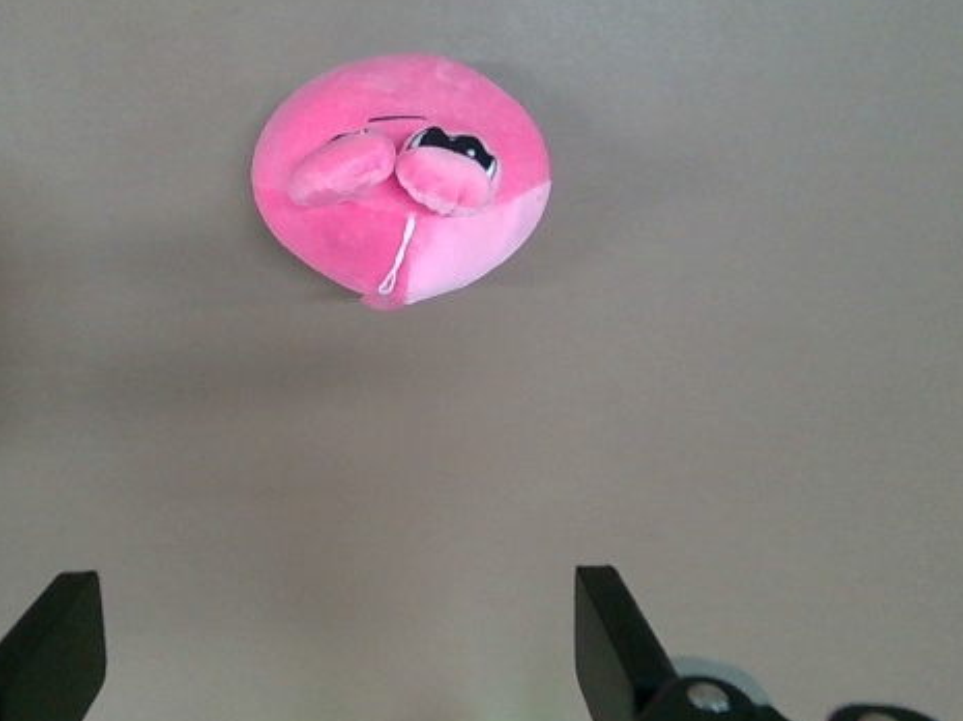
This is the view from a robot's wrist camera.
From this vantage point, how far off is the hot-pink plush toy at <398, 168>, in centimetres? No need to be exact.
43 centimetres or so.
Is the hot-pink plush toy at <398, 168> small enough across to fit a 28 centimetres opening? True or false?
True.
